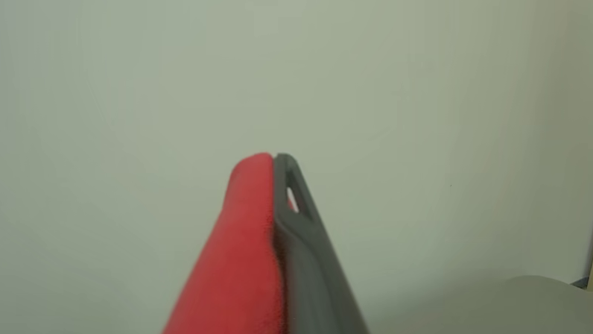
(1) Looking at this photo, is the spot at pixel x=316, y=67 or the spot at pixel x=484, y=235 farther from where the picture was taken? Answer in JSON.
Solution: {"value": "spot at pixel x=484, y=235"}
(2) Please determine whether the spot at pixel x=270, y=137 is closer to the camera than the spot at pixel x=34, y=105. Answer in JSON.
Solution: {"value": false}
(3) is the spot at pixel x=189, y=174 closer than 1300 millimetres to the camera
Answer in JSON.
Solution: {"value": true}
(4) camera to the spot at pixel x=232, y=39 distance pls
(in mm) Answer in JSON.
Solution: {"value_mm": 631}
